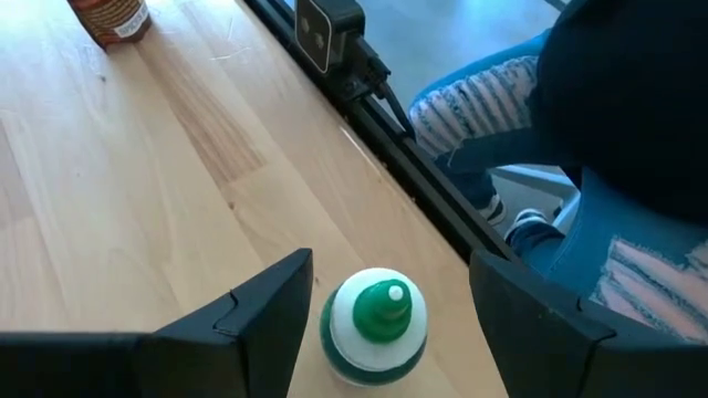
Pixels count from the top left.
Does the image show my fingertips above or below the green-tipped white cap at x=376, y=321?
above
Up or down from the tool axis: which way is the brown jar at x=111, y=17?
up
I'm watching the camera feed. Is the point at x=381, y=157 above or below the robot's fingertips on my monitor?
above
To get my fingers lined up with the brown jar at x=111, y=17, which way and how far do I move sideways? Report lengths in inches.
7.3 inches left
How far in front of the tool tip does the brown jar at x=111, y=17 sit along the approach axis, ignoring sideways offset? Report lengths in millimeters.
184 millimeters
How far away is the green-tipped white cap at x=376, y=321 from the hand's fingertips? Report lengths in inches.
0.9 inches
